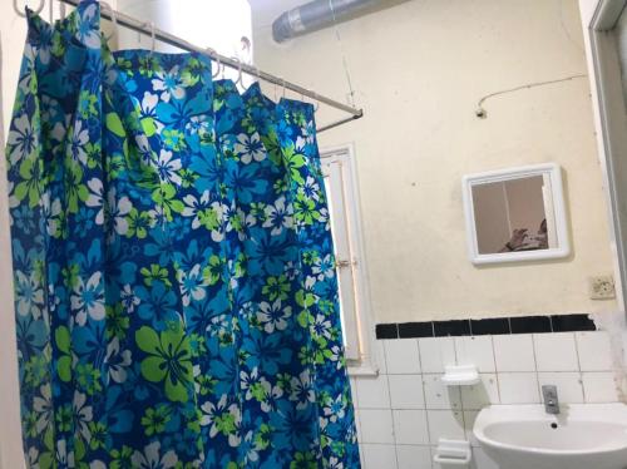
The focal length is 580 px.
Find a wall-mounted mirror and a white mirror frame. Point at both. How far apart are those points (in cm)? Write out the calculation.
Wall-mounted mirror: at (516, 215), depth: about 209.6 cm
White mirror frame: at (509, 176), depth: about 210.5 cm
Gap in the image plane: about 14.2 cm
Depth gap = 210.5 - 209.6 = 0.9 cm
Straight-line distance = sqrt(gap in the image plane^2 + depth gap^2) = sqrt(14.2^2 + 0.9^2) = 14.2 cm
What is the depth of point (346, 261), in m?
2.35
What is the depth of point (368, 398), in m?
2.27
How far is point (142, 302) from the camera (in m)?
1.08
